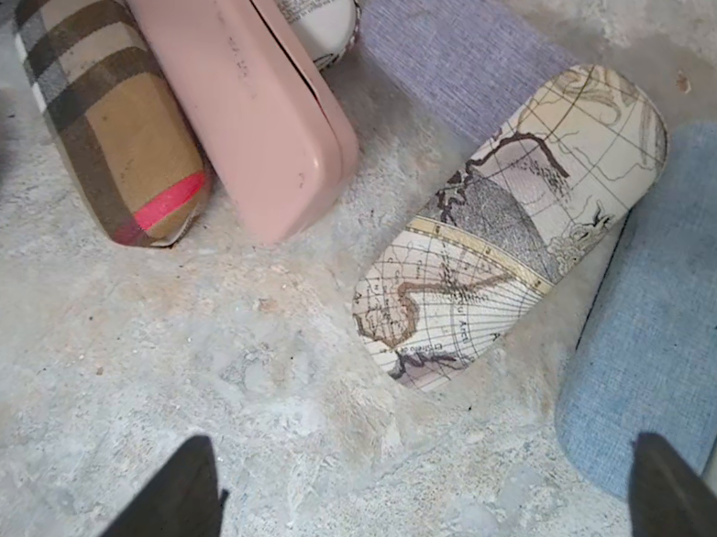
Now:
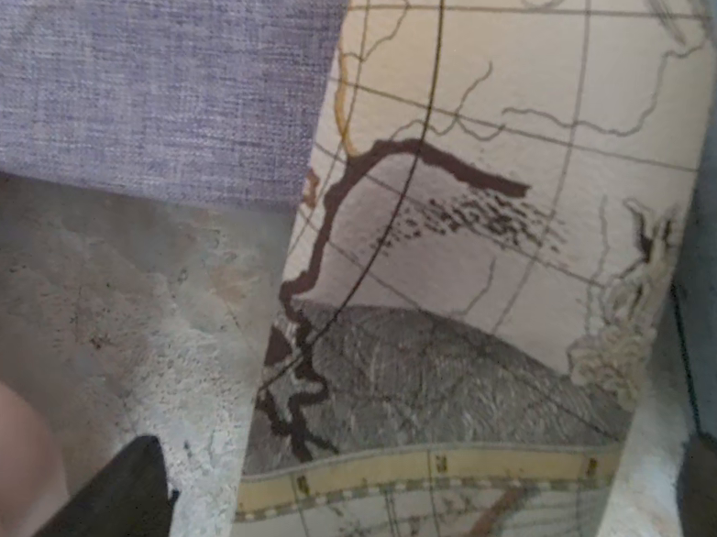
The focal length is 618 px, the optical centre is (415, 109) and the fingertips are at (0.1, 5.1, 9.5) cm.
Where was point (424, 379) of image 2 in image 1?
[498, 218]
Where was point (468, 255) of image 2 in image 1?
[537, 186]
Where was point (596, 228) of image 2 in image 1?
[583, 203]
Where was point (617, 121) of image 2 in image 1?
[608, 174]
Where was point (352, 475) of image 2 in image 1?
[456, 236]
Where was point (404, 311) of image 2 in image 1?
[506, 191]
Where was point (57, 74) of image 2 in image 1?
[415, 37]
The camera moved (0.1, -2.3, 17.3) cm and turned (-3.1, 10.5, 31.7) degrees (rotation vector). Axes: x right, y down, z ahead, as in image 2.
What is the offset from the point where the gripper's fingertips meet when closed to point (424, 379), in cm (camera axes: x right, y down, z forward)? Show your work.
Match in image 1: (498, 218)
Lens distortion: small
Corrected for the turn = (498, 218) rotated by (3.1, -10.5, -31.7) degrees = (425, 156)
Shift in y = 156 - 379 = -223 px
Pixels from centre = 156 - 109 = 47 px
Depth = (focal length * move down - pixels from centre * move ahead) / shift = (618 * (-2.3) - 47 * 17.3) / (-223) = (-1421.4 - 813.1) / (-223) = -2234.5 / (-223) = 10.0 cm
Right of the camera ≈ 0.1 cm
Down from the camera ≈ 4.1 cm
Offset = (right, down, depth) - fingertips = (0.1, 4.1, 10.0) - (0.1, 5.1, 9.5) = (0.0, -1.0, 0.5) cm
Between the fingers? maybe
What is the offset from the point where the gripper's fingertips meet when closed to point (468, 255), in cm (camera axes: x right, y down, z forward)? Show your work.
Match in image 1: (537, 186)
Lens distortion: small
Corrected for the turn = (537, 186) rotated by (3.1, -10.5, -31.7) degrees = (440, 109)
Shift in y = 109 - 255 = -146 px
Pixels from centre = 109 - 109 = 0 px
Depth = (focal length * move down - pixels from centre * move ahead) / shift = (618 * (-2.3) - 0 * 17.3) / (-146) = (-1421.4 - 0) / (-146) = -1421.4 / (-146) = 9.7 cm
Right of the camera ≈ 0.8 cm
Down from the camera ≈ 2.1 cm
Offset = (right, down, depth) - fingertips = (0.8, 2.1, 9.7) - (0.1, 5.1, 9.5) = (0.7, -3.0, 0.2) cm
Between the fingers? no
